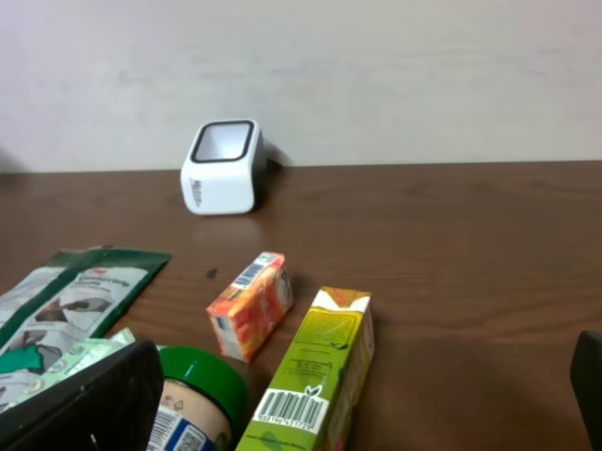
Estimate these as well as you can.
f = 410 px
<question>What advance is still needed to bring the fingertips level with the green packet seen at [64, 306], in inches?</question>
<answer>To be level with the green packet seen at [64, 306], the gripper must still advance 8.5 in.</answer>
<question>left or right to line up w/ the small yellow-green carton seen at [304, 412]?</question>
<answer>With respect to the fingers, the small yellow-green carton seen at [304, 412] is located on the left.</answer>
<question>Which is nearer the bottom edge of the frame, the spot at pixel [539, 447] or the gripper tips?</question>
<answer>The spot at pixel [539, 447] is nearer the bottom of the frame than the gripper tips.</answer>
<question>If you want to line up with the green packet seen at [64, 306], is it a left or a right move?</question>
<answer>With the gripper as reference, the green packet seen at [64, 306] sits to the left.</answer>
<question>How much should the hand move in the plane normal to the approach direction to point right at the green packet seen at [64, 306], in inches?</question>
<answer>To line the gripper up with the green packet seen at [64, 306] in its own frame, it should move 10.2 in left and 5.5 in down.</answer>
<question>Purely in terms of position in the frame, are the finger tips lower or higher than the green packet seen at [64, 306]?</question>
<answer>In the frame, the finger tips appear lower than the green packet seen at [64, 306].</answer>
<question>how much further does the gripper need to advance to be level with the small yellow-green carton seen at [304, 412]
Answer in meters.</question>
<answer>The small yellow-green carton seen at [304, 412] lies ahead of the gripper tips, along the gripper axis, by 0.075 m.</answer>
